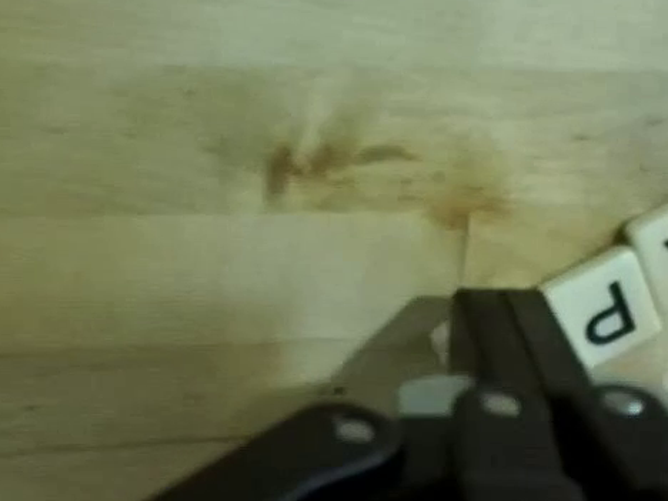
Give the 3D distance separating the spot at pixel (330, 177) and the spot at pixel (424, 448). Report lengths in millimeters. Estimated: 53 millimeters.
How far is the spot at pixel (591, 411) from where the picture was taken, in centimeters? The spot at pixel (591, 411) sits about 12.7 centimeters away.
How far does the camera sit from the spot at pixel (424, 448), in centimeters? The depth is 12.7 centimeters.
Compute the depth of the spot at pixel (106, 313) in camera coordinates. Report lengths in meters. Somewhere near 0.167 meters.
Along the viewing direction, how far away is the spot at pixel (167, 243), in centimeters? Maybe 16.4 centimeters.
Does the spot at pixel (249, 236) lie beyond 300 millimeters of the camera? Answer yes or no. no
